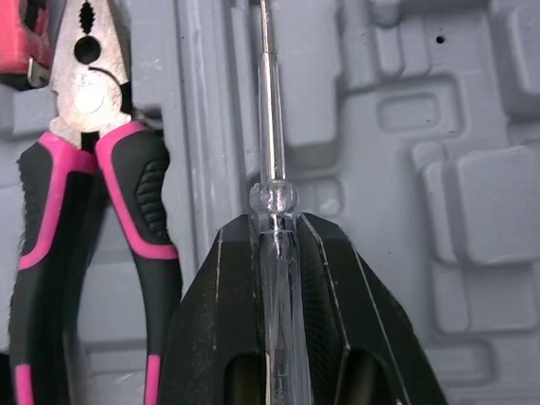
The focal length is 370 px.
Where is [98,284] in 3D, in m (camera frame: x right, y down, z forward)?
(-0.058, 0.028, 0.122)

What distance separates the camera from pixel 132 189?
111mm

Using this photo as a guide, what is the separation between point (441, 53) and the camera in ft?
0.364

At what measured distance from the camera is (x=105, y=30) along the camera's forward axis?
0.120 meters

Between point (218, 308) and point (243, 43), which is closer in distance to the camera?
point (218, 308)

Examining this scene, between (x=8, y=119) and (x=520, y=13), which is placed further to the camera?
(x=8, y=119)

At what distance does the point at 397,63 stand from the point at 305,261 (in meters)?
0.069

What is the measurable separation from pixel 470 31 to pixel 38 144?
0.456ft

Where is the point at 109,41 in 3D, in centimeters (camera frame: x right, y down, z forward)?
(-5.3, -5.4, 11.9)

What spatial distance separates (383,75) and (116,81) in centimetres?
8.5

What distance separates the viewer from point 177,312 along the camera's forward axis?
63mm

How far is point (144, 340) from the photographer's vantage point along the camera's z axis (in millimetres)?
118

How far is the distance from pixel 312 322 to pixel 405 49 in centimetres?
8.7

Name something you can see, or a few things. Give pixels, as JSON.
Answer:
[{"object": "clear-handled screwdriver", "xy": [269, 113]}]

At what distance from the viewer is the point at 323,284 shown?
2.72 inches

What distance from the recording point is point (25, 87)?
0.130m

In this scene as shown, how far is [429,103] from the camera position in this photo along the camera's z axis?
11.2 cm

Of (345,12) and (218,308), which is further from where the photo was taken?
(345,12)
